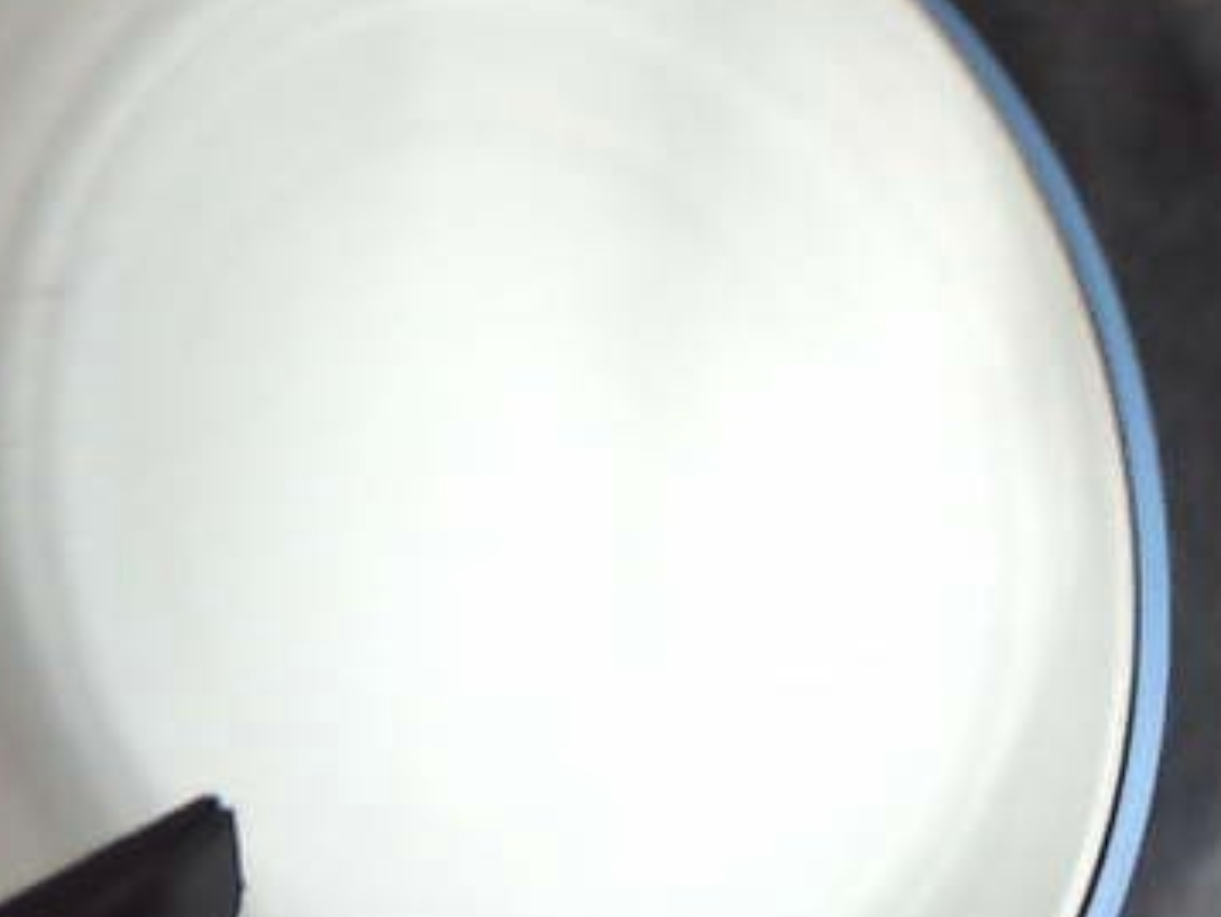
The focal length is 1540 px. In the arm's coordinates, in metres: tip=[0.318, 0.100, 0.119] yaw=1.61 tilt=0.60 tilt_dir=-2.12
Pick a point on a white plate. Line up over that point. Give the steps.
White plate: pixel (470, 388)
Going straight down, the gripper lands at: (1078, 707)
Offset right in the picture ≈ -0.100 m
Offset up in the picture ≈ 0.036 m
Picture right, in the arm's axes = (cos(yaw), sin(yaw)) = (cos(1.61), sin(1.61)) = (-0.039, 0.999)
Picture up, in the arm's axes = (-sin(yaw), cos(yaw)) = (-0.999, -0.039)
Move = offset right × picture right + offset up × picture up = -0.100 × (-0.039, 0.999) + 0.036 × (-0.999, -0.039) = (-0.032, -0.101) m
Target = tip + move = (0.318, 0.100) + (-0.032, -0.101) = (0.286, -0.001) m
Length of the move = √((-0.032)² + (-0.101)²) = 0.106 m
Lined up to begin with (within 0.02 m)? 0.106 ≥ 0.02, so no
